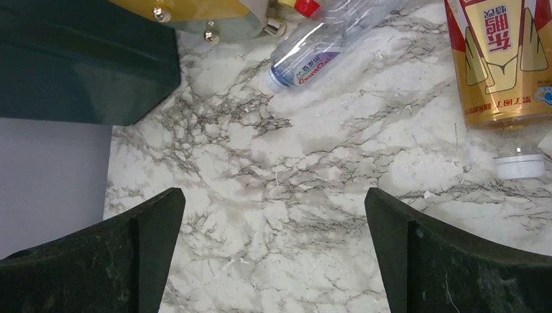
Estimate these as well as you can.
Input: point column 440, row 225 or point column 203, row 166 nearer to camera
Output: Point column 440, row 225.
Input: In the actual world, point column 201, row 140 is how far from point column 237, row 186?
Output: 0.118 meters.
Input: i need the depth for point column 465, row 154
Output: 0.283 meters.
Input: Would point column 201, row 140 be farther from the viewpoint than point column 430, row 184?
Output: Yes.
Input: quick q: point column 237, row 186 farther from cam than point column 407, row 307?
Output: Yes.
